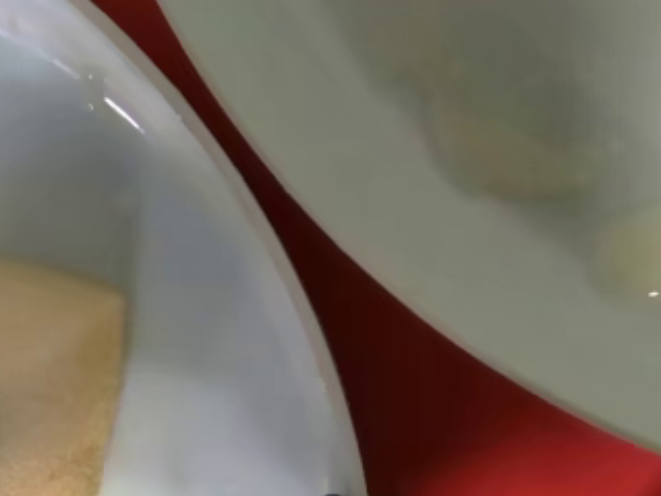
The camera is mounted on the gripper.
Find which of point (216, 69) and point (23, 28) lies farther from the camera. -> My answer is point (23, 28).
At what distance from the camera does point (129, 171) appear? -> I'd estimate 10.1 cm.
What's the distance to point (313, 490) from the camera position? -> Approximately 9.9 cm.
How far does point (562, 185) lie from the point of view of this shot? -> Depth: 8.2 cm.
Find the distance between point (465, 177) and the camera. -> Its depth is about 8.2 cm.
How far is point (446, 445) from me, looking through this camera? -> Its depth is about 9.5 cm.
